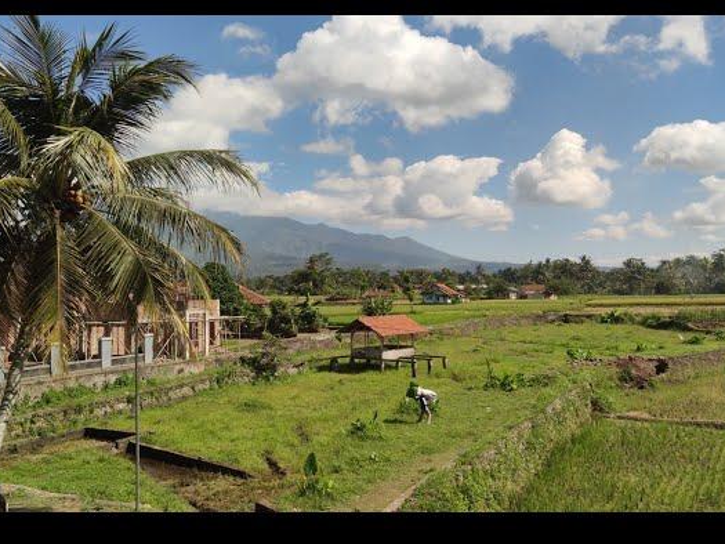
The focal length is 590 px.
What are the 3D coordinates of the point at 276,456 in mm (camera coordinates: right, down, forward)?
(-1467, 3150, 10105)

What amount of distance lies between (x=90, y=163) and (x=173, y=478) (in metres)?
6.20

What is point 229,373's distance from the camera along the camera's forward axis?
16.9 m

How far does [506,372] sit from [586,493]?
28.5 ft

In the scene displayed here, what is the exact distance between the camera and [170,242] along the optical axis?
608cm

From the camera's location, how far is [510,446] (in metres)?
9.87

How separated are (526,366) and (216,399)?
10.3 m

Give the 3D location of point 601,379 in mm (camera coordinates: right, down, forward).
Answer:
(7443, 3338, 18821)

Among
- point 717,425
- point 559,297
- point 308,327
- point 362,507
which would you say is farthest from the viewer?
point 559,297

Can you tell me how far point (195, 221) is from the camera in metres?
5.93

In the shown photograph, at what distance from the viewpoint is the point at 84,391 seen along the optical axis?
13.1 m

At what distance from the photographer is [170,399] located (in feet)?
47.9

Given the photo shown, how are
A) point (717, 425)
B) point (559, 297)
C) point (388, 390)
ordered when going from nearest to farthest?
point (717, 425), point (388, 390), point (559, 297)

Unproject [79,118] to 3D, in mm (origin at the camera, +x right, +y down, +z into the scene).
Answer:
(-2955, -1607, 6043)

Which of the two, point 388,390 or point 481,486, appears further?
point 388,390

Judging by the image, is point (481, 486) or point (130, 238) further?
point (481, 486)

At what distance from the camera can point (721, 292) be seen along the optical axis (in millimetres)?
69503

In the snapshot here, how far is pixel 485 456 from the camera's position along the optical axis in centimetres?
889

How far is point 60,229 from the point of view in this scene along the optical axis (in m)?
5.24

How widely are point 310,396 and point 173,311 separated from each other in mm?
9799

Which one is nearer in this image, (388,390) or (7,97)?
(7,97)

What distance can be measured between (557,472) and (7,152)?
31.1ft

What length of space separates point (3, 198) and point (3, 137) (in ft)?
4.14
